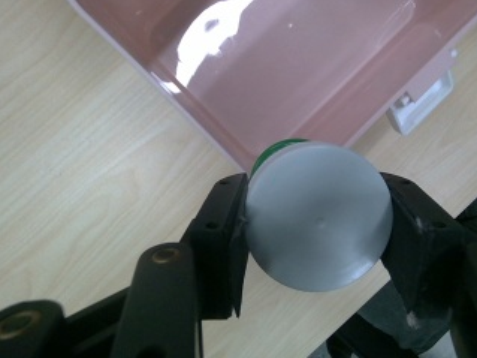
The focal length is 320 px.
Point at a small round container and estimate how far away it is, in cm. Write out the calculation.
Location: (319, 210)
Edges: (306, 289), (330, 144)
Size in pixels = √((330 - 306)² + (289 - 144)²) = 147 px
Actual size ≈ 4.1 cm
Distance from the camera = focal length · actual size / size in pixels = 320 · 4.1 / 147 = 8.9 cm
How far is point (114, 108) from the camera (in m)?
0.267
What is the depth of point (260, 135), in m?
0.288
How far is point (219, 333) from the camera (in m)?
0.315
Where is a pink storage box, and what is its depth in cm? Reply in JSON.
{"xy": [277, 69], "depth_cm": 28.1}
